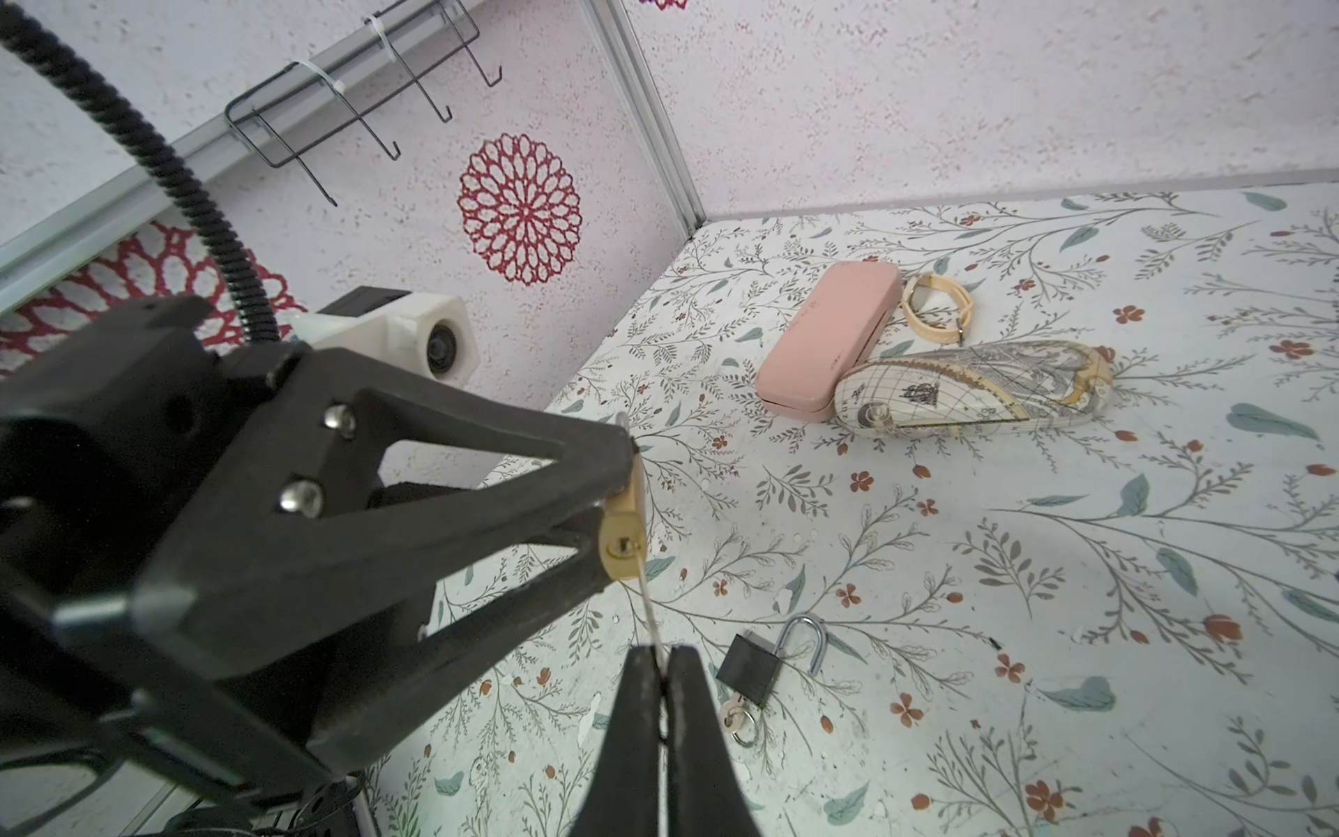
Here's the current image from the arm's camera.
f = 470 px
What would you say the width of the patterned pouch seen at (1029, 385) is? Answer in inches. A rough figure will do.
My estimate is 2 in.
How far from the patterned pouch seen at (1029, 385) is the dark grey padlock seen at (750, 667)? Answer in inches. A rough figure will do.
I'd say 9 in.
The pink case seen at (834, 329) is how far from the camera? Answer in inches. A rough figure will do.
About 16 in from the camera.
